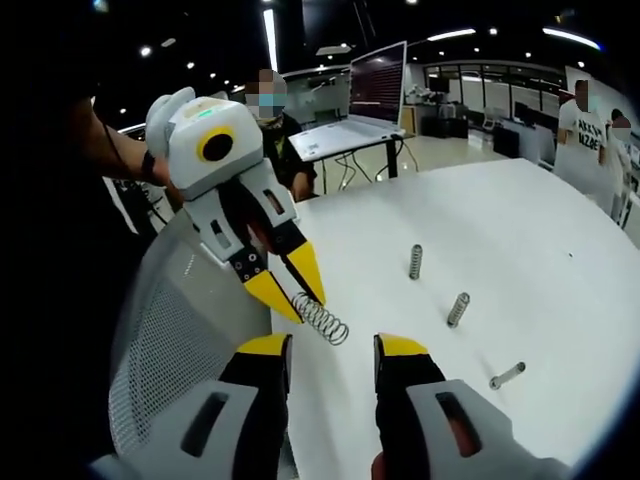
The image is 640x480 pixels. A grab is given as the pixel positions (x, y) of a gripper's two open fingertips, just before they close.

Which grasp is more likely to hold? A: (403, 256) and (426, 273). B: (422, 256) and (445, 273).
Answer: A

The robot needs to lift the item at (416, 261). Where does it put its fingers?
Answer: [[404, 256], [427, 272]]

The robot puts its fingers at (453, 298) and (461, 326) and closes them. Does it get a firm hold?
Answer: Yes

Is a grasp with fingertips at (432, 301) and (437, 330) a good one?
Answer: No

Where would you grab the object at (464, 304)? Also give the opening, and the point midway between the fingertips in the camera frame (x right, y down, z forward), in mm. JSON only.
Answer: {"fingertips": [[444, 304], [470, 318]], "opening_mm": 38, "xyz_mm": [152, 78, 206]}

